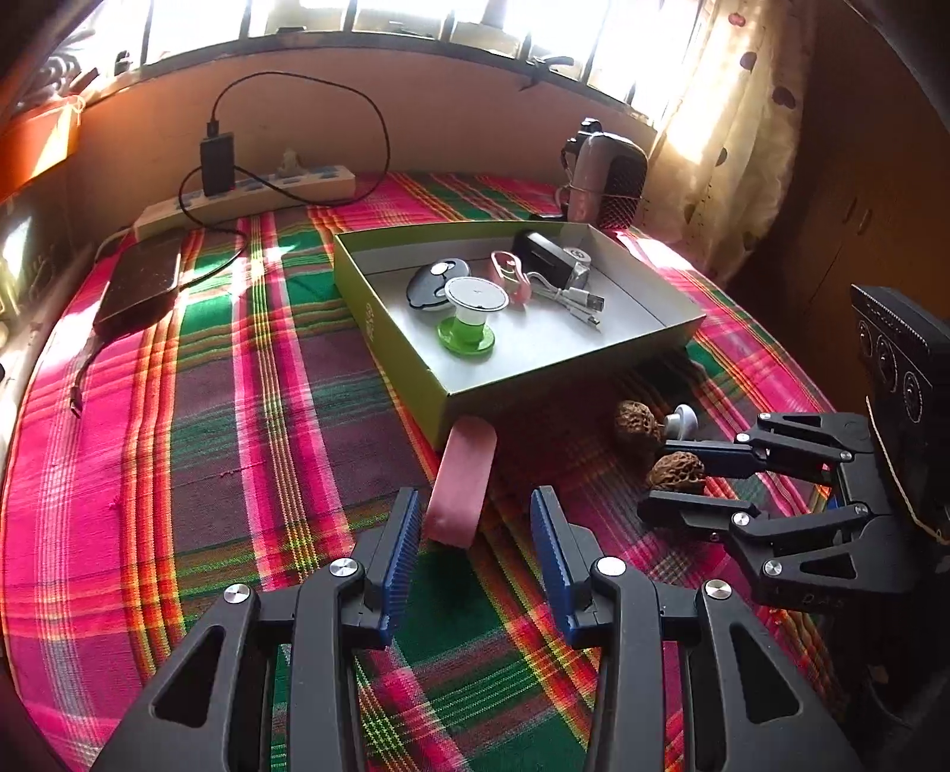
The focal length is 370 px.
Measured in 3D, the distance from the plaid cloth at (242, 435) to the pink case at (453, 513) is 10 centimetres.
The pink case at (453, 513) is approximately 2 centimetres in width.
Of the plaid cloth at (242, 435) and the pink case at (453, 513), the lower depth value goes to the pink case.
